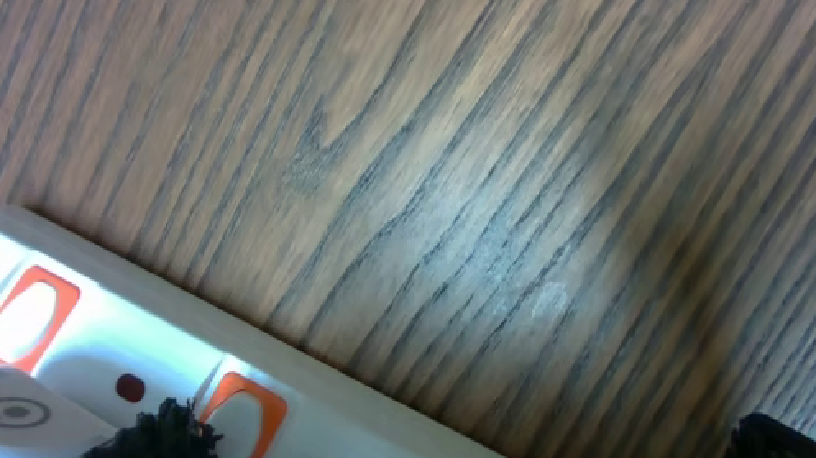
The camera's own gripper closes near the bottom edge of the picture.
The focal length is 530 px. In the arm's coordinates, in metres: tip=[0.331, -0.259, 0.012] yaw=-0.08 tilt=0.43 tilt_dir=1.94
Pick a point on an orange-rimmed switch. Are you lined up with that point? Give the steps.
Orange-rimmed switch: pixel (32, 314)
Spot straight below the gripper: (497, 399)
Error right in the picture ≈ -0.098 m
Error up in the picture ≈ 0.018 m
Picture right, in the arm's axes = (cos(yaw), sin(yaw)) = (cos(-0.08), sin(-0.08)) = (0.997, -0.080)
Picture up, in the arm's axes = (-sin(yaw), cos(yaw)) = (0.080, 0.997)
Move = error right × picture right + error up × picture up = -0.098 × (0.997, -0.080) + 0.018 × (0.080, 0.997) = (-0.096, 0.026) m
New position = tip + move = (0.331, -0.259) + (-0.096, 0.026) = (0.235, -0.233) m
Length of the move = √((-0.096)² + 0.026²) = 0.099 m
Lined up (within 0.02 m)? 0.099 ≥ 0.02, so no
